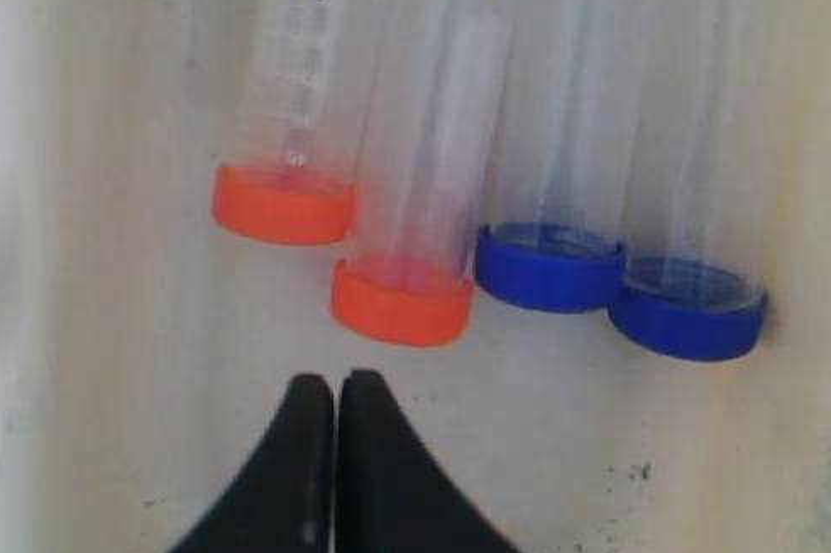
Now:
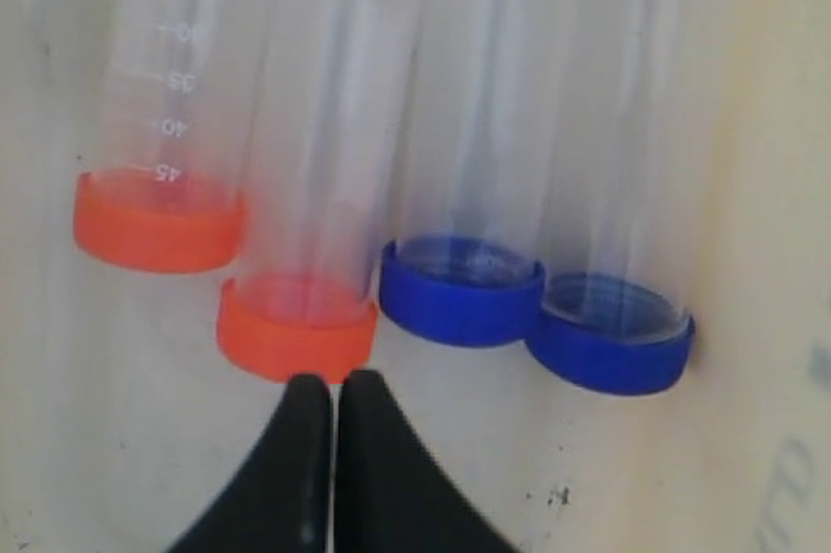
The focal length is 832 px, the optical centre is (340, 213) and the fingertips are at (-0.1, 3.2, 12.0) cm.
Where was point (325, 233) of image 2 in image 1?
[427, 214]
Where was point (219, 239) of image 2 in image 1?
[337, 216]
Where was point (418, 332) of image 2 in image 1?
[510, 300]
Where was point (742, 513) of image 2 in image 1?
[812, 465]
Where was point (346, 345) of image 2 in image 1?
[444, 313]
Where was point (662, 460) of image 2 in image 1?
[739, 428]
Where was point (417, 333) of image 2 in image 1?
[508, 302]
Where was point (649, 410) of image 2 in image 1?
[726, 381]
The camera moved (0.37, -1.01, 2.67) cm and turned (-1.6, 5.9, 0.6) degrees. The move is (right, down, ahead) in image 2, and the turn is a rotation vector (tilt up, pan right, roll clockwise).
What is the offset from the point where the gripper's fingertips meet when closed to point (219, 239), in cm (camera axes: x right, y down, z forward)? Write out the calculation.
Same point in image 1: (337, 216)
Lens distortion: small
Without the rotation = (337, 216) rotated by (1.6, -5.9, -0.6) degrees = (251, 193)
Parallax in y = 193 - 239 = -46 px
Pixels from centre = 193 - 213 = -20 px
Depth = (focal length * move down - pixels from centre * move ahead) / parallax = (832 * (-1.01) - (-20) * 2.67) / (-46) = (-840.32 - (-53.4)) / (-46) = -786.92 / (-46) = 17.1 cm
Right of the camera = (x - centre x) * depth / focal length = (219 - 340) * 17.1 / 832 = -2.5 cm
Down from the camera = (y - centre y) * depth / focal length = (239 - 213) * 17.1 / 832 = 0.5 cm
From the fingertips = (right, down, depth) - fingertips = (-2.5, 0.5, 17.1) - (-0.1, 3.2, 12.0) = (-2.4, -2.7, 5.1) cm
Between the fingers? no
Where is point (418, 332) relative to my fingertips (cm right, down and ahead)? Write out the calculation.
Same point in image 1: (510, 300)
Lens distortion: small
Without the rotation = (510, 300) rotated by (1.6, -5.9, -0.6) degrees = (423, 274)
Parallax in y = 274 - 332 = -58 px
Pixels from centre = 274 - 213 = 61 px
Depth = (focal length * move down - pixels from centre * move ahead) / parallax = (832 * (-1.01) - 61 * 2.67) / (-58) = (-840.32 - 162.87) / (-58) = -1003.19 / (-58) = 17.3 cm
Right of the camera = (x - centre x) * depth / focal length = (418 - 340) * 17.3 / 832 = 1.6 cm
Down from the camera = (y - centre y) * depth / focal length = (332 - 213) * 17.3 / 832 = 2.5 cm
From the fingertips = (right, down, depth) - fingertips = (1.6, 2.5, 17.3) - (-0.1, 3.2, 12.0) = (1.7, -0.7, 5.3) cm
Between the fingers? no
